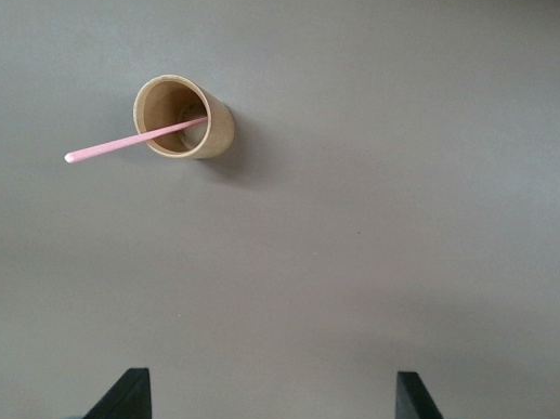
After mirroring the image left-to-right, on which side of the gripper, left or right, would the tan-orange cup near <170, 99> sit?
Right.
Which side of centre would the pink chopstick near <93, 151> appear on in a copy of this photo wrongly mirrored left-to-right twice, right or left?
Left.
